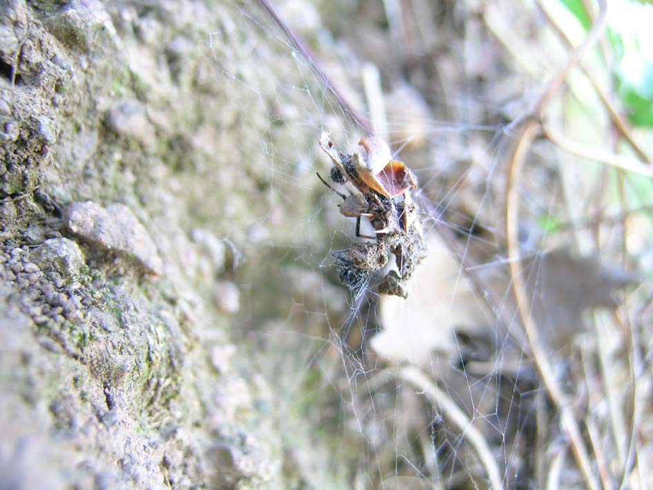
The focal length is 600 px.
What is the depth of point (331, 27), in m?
0.130
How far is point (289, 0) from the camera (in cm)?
11.9
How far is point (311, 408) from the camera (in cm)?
9.8
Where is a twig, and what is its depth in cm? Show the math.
Pixel: (455, 419)
Endpoints: (408, 365), (502, 487)
Span in pixels = √((502 − 408)² + (487 − 365)²) = 154 px
Physical span ≈ 2.5 cm
Distance = focal length × physical span / span in pixels = 600 × 2.5 / 154 = 9.7 cm
